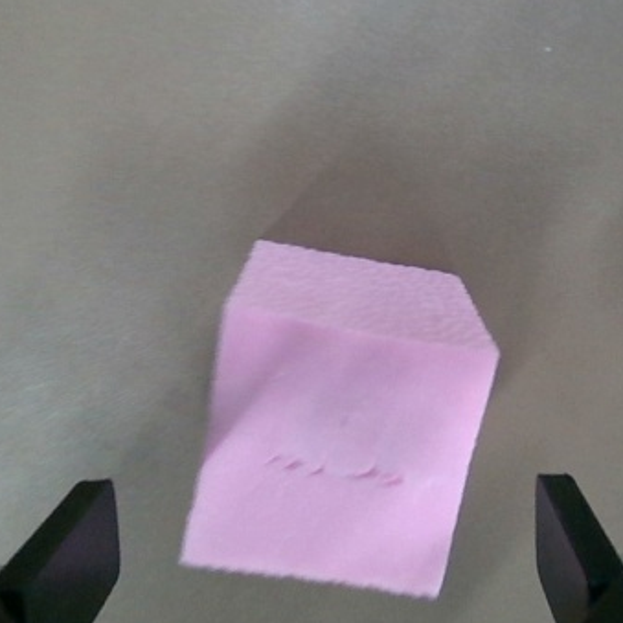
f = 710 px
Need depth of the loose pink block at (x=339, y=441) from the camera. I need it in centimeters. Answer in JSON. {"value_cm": 15.6}
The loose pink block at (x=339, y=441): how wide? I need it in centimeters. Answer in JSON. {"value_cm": 5.9}
